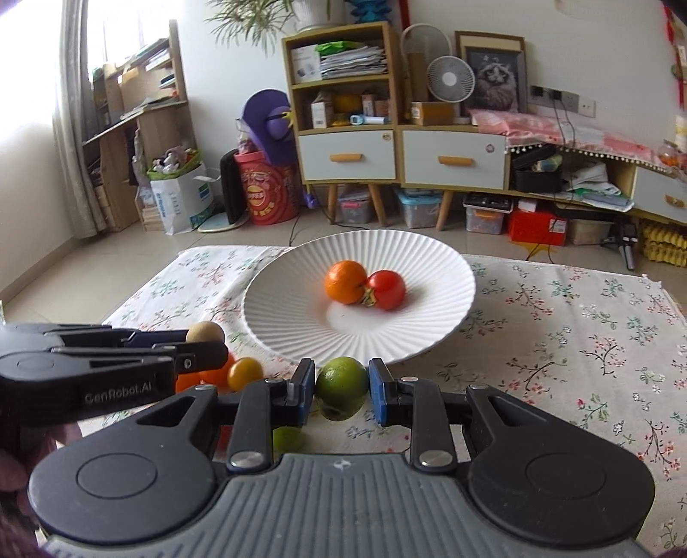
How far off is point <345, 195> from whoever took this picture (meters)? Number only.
1.237
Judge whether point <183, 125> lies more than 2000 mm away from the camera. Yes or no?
No.
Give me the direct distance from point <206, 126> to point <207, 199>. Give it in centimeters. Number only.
41.8
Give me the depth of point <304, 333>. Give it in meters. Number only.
0.265
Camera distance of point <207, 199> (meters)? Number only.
1.516
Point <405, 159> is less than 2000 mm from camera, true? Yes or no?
Yes.
